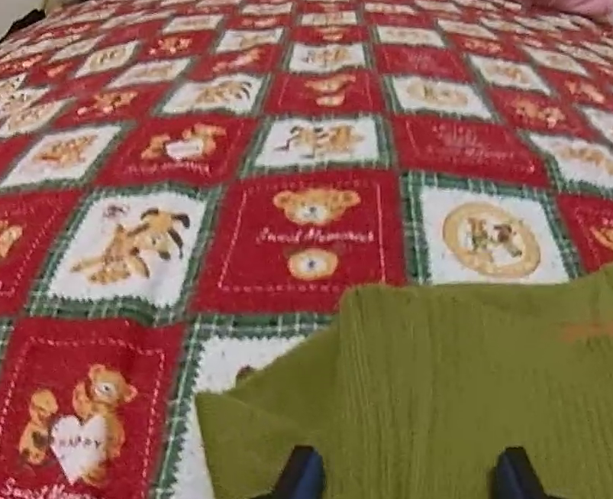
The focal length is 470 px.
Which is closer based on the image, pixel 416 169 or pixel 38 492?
pixel 38 492

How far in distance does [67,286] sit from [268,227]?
10.5 centimetres

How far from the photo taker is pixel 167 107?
363mm

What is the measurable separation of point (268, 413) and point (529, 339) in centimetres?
9.4

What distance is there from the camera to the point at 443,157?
281mm

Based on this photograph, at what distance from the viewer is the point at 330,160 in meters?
0.28

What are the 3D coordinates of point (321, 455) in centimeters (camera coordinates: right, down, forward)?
(0.3, 5.4, 11.7)

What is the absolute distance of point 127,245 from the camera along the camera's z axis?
229mm

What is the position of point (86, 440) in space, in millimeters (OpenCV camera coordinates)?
(-85, 65, 150)

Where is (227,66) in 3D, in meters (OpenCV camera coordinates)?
(-0.085, -0.183, 0.440)

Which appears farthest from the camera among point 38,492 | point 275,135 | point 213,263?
point 275,135

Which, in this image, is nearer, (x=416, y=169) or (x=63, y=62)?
(x=416, y=169)

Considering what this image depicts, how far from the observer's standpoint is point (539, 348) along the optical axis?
14.7 centimetres

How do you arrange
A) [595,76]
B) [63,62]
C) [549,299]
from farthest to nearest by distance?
1. [63,62]
2. [595,76]
3. [549,299]

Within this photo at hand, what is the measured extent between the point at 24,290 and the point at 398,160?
221 millimetres

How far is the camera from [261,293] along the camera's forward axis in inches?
7.88

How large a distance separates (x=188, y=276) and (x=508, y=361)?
0.467 feet

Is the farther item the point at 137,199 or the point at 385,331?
the point at 137,199

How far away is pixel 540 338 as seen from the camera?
0.497 ft

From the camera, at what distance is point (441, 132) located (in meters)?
0.31

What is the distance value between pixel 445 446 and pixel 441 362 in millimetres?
29

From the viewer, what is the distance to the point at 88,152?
12.06 inches

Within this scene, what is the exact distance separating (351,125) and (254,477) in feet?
0.84
